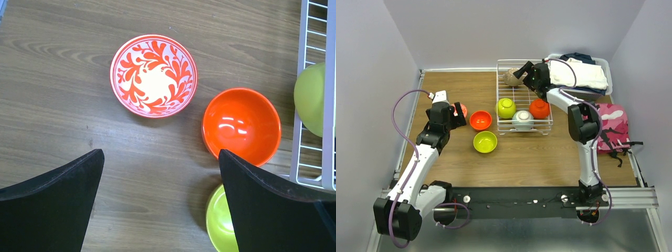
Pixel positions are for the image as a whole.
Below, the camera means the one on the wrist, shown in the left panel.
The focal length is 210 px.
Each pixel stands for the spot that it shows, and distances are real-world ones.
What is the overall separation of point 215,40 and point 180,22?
66mm

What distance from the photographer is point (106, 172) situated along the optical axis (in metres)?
0.299

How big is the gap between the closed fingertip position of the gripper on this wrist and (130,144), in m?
0.168

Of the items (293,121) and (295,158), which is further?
(293,121)

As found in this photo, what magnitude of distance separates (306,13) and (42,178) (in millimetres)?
408

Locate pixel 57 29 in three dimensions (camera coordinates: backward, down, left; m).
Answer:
(-0.318, -0.155, 0.176)

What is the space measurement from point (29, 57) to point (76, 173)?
29.0cm

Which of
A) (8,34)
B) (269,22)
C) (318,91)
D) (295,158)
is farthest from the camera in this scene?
(269,22)

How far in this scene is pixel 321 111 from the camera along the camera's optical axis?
254mm

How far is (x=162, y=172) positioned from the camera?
0.309 metres

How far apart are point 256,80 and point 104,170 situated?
28.8 cm

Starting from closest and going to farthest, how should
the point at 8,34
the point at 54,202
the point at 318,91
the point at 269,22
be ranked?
the point at 54,202, the point at 318,91, the point at 8,34, the point at 269,22

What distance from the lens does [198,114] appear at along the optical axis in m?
0.329

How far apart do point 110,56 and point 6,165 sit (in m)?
0.218

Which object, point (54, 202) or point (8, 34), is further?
point (8, 34)

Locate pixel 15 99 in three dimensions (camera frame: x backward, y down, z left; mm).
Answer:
(-297, -43, 225)

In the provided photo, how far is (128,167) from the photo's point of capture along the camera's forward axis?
11.97 inches

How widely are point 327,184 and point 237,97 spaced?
0.492 feet

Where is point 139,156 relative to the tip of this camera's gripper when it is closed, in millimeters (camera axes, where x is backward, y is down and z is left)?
(-159, 24, 38)

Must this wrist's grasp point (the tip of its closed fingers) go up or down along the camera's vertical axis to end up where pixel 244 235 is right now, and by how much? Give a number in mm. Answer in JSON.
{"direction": "down", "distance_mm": 35}

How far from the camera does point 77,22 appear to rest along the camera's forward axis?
1.063 ft

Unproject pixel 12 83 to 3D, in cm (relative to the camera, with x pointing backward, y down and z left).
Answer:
(-29.9, -6.7, 23.1)

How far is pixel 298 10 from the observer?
382 mm

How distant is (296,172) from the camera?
0.279 meters

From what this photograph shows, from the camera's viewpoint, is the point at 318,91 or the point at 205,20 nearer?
the point at 318,91

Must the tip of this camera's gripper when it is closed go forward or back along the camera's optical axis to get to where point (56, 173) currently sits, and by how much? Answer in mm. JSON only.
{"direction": "back", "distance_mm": 52}

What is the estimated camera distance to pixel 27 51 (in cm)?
30.8
